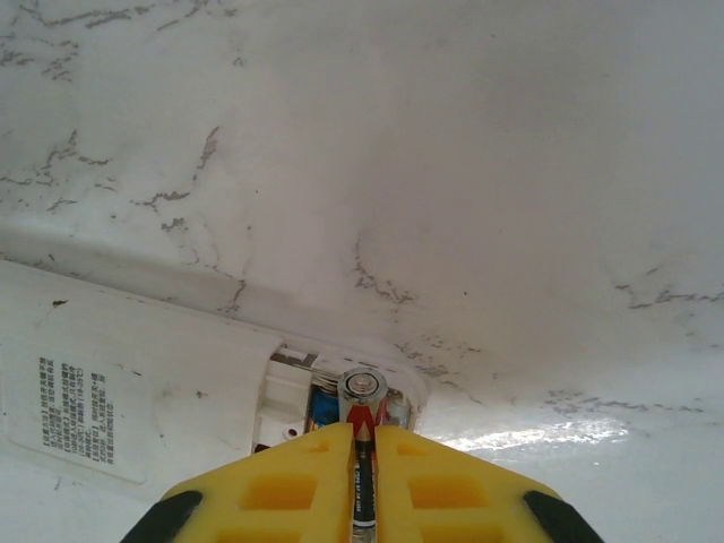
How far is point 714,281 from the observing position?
86mm

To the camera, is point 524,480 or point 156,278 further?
point 156,278

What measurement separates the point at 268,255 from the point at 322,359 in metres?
0.028

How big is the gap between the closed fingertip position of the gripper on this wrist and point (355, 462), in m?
0.003

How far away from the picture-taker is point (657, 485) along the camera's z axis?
9.9cm

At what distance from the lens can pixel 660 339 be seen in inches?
3.58

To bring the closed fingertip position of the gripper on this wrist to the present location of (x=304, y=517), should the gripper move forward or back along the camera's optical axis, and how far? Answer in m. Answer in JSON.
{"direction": "back", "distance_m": 0.035}

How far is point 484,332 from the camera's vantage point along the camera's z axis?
0.324ft

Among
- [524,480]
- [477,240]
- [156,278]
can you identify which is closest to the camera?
[524,480]

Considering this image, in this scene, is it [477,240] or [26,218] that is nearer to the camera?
[477,240]

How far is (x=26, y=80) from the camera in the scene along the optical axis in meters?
0.110

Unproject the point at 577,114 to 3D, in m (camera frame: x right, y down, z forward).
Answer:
(0.041, -0.031, 0.084)

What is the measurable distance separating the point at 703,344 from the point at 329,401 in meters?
0.078

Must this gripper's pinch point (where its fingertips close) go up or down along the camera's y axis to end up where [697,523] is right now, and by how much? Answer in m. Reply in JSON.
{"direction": "down", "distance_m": 0.019}

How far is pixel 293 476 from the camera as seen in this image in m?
0.070

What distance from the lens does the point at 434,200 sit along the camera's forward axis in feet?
0.309

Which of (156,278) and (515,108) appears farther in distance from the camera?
(156,278)

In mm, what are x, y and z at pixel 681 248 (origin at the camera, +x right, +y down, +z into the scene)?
(62, -5, 86)

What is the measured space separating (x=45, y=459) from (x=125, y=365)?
42 mm

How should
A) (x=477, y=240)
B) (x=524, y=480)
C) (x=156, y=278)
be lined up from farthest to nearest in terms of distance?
1. (x=156, y=278)
2. (x=477, y=240)
3. (x=524, y=480)

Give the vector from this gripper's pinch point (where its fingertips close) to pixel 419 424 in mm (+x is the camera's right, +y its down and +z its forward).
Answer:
(13, 0, 15)

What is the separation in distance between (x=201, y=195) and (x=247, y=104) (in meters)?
0.024

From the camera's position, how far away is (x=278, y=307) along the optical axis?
109 millimetres

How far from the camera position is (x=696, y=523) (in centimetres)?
9.9

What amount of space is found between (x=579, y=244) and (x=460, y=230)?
2.4 centimetres

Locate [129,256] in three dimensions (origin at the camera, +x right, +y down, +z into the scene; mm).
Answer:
(-61, -5, 116)

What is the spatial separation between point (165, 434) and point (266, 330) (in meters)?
0.033
